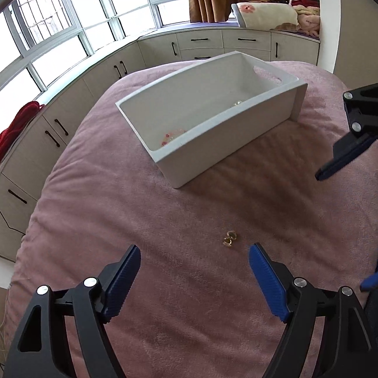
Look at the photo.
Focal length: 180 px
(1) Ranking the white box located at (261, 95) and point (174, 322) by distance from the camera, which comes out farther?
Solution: The white box located at (261, 95).
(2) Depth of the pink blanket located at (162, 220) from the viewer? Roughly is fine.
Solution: 255 millimeters.
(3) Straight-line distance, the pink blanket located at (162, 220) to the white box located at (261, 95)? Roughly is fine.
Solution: 231 millimeters.
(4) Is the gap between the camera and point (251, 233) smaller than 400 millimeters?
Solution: Yes.
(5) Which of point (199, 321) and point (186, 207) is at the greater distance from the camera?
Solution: Point (186, 207).
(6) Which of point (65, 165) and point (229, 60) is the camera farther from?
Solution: Point (65, 165).
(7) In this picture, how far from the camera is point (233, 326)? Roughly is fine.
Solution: 168 millimeters.
